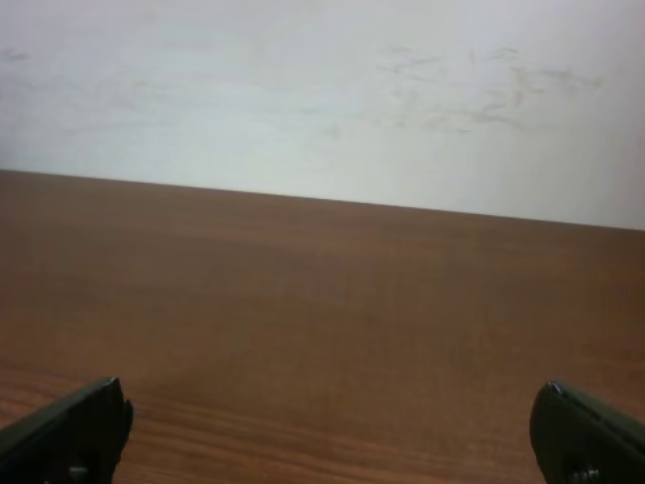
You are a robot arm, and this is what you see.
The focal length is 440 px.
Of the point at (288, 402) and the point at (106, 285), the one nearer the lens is the point at (288, 402).
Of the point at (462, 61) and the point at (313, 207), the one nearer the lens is the point at (462, 61).
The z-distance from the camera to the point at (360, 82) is 55.7 cm.
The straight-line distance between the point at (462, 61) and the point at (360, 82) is 12.7 cm.
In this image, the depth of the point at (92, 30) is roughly 57.9 cm.
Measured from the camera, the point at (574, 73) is 51.1 cm away.
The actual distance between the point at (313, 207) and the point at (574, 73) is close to 36.4 cm.
